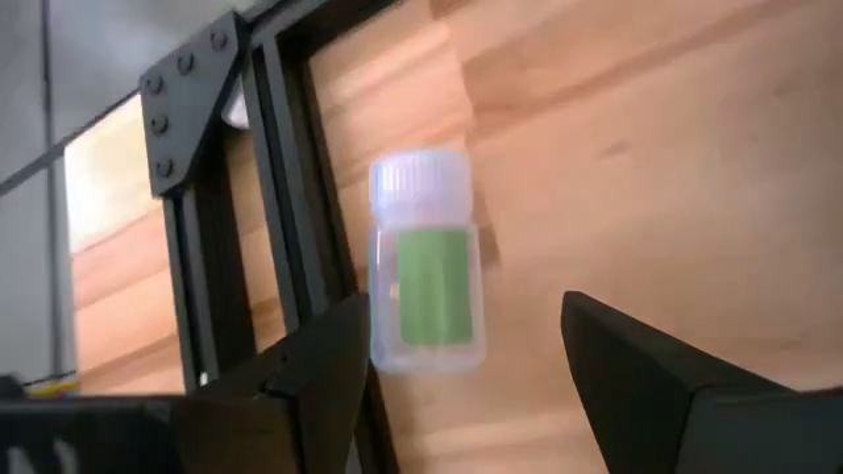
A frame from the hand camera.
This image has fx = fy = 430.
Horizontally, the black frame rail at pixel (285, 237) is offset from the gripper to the left.
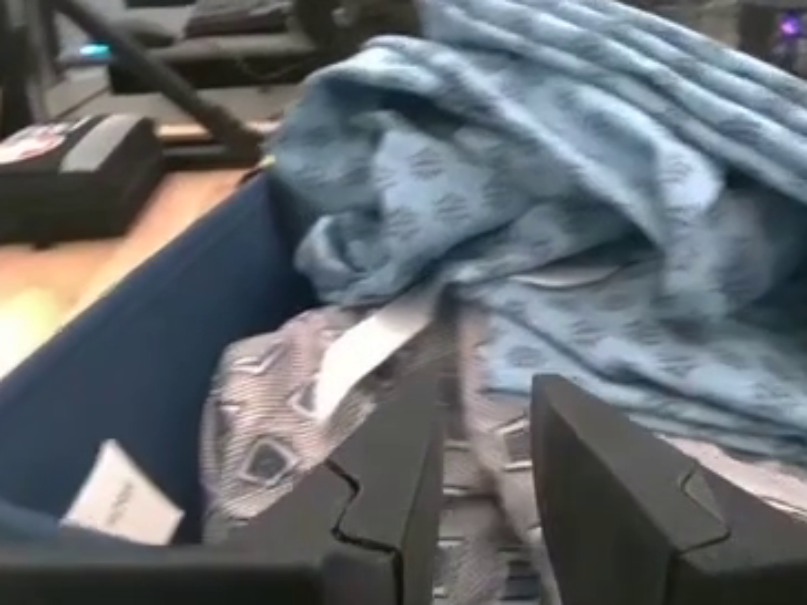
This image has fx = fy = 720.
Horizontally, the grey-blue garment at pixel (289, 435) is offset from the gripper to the left.
